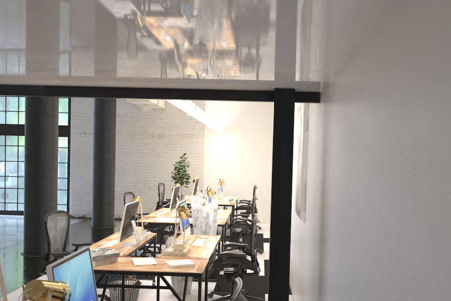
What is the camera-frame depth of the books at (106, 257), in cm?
419.1
